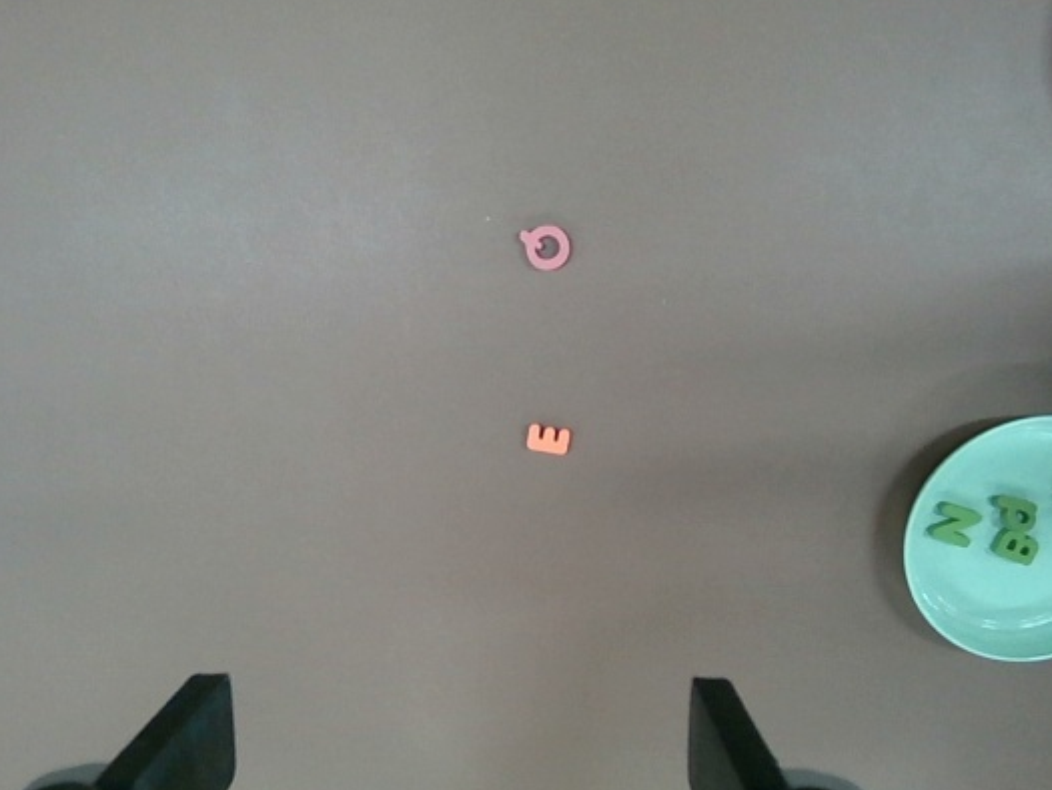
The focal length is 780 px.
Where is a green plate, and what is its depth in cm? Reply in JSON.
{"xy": [1026, 528], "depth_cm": 60.4}
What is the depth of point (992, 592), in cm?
62.4
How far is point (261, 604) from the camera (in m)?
0.657
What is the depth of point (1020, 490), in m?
0.605
